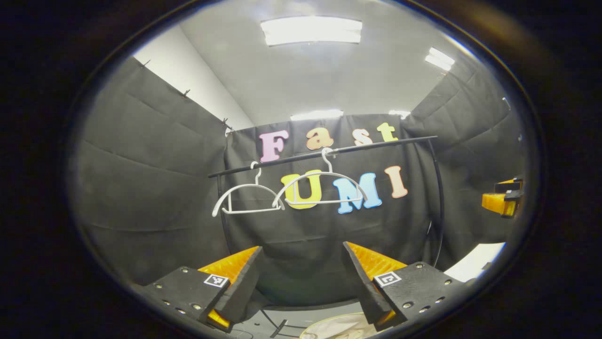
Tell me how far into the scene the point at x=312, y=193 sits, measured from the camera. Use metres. Maybe 1.028 m.
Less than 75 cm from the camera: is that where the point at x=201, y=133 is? No.
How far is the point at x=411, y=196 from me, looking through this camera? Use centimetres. Maybe 86.9 cm.
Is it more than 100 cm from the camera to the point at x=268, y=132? Yes.
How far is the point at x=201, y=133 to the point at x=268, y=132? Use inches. Roughly 24.9 in.
